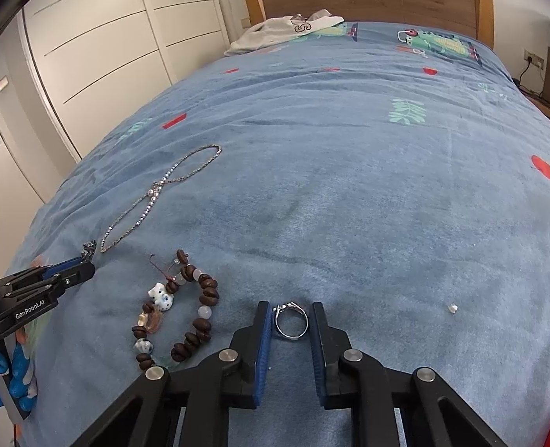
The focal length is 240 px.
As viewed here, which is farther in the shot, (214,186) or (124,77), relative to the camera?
(124,77)

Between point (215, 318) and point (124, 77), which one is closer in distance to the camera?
point (215, 318)

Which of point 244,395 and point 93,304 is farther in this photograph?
point 93,304

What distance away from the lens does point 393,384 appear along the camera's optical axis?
5.7 cm

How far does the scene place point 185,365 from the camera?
106 millimetres

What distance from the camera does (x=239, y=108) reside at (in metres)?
0.316

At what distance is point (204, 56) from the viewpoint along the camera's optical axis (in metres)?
1.325

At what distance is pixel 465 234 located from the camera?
119 mm

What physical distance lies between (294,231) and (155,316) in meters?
0.103

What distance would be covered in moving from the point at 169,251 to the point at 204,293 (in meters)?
0.055

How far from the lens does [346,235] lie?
137 mm

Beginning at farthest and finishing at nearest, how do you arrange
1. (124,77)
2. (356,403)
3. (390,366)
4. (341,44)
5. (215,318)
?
(124,77) → (341,44) → (215,318) → (390,366) → (356,403)

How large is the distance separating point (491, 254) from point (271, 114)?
264 mm

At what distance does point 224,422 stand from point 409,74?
552 millimetres

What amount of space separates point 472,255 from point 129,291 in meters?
0.234

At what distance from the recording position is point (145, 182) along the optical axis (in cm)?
24.3

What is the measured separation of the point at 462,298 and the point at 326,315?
0.076 m

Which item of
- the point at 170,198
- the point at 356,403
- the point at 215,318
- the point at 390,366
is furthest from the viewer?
the point at 170,198

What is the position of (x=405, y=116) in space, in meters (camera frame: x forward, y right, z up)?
(0.233, 0.148, 0.129)

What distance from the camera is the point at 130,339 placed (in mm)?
125

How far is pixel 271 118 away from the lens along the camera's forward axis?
0.264m

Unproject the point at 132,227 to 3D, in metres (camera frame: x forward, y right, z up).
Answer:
(0.195, -0.131, -0.001)

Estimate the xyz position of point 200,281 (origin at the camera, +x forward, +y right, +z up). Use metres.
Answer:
(0.130, -0.043, -0.032)
